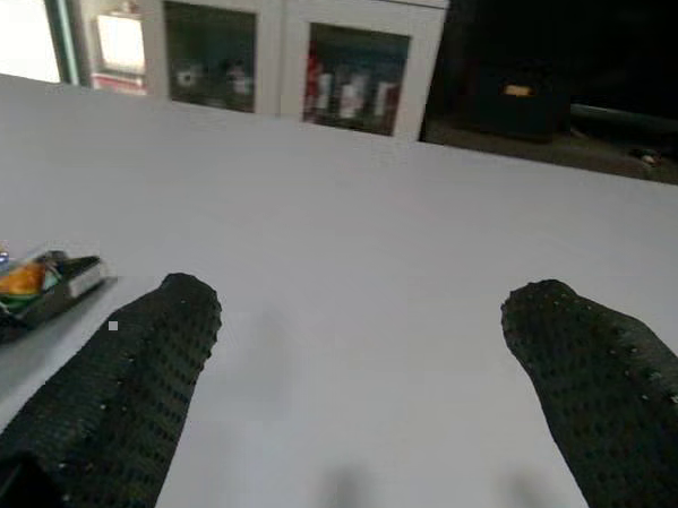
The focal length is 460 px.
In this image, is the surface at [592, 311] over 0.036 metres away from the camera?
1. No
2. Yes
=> 2
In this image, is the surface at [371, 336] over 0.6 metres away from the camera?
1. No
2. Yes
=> 1
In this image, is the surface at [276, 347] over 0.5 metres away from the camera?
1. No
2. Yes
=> 1
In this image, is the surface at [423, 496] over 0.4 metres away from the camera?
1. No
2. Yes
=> 1
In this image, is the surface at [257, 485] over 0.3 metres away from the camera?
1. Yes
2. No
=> 2
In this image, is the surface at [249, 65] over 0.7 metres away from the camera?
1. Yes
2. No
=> 1
